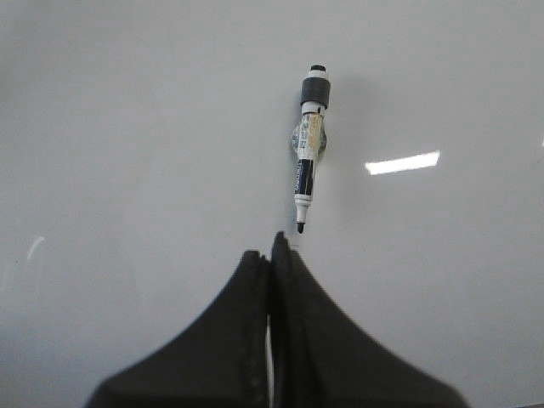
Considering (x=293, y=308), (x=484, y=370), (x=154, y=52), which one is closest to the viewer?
(x=293, y=308)

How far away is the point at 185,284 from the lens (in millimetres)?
350

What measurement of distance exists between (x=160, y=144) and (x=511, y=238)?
0.305 meters

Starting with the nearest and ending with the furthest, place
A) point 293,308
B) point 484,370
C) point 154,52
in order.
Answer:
point 293,308
point 484,370
point 154,52

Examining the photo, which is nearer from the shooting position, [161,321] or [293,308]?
[293,308]

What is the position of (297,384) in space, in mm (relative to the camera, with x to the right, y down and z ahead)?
(4, 34, 71)

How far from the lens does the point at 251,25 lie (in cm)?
37.7

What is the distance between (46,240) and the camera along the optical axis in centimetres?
35.7

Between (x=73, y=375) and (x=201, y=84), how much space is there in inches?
10.52

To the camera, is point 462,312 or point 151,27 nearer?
point 462,312

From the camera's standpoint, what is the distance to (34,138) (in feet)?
1.210

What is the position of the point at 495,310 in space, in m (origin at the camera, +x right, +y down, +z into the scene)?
(0.181, 0.102, 0.340)

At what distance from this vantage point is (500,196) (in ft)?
1.143

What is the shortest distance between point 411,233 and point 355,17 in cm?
19.8

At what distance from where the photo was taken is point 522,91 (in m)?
0.361

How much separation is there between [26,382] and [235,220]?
0.218 m

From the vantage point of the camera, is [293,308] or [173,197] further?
[173,197]

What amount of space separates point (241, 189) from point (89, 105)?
155 millimetres

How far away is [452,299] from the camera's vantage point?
34.2 centimetres

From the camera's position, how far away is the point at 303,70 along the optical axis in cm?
37.1

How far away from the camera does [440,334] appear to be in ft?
1.120

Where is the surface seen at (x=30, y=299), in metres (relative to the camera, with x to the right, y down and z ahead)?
(-0.203, 0.096, 0.352)

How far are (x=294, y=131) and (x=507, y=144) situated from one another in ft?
0.588
